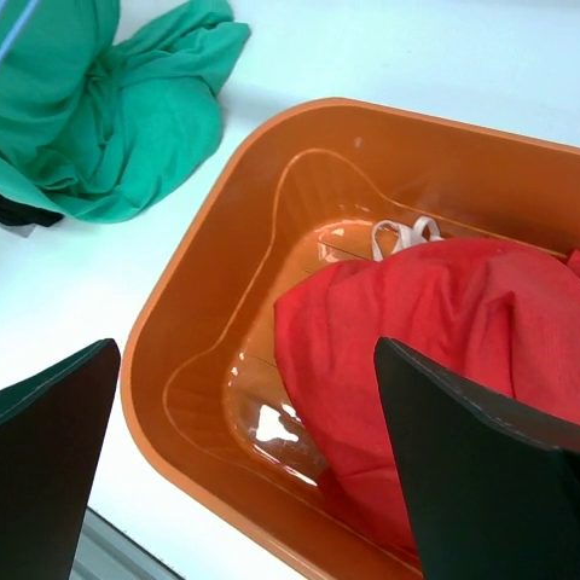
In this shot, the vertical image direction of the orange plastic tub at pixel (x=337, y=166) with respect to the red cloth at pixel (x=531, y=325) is up.
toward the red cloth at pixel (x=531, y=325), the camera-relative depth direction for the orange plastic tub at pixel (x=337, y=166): closer
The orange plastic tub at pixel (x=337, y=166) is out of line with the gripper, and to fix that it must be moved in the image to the left.
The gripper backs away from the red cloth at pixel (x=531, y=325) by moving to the left.
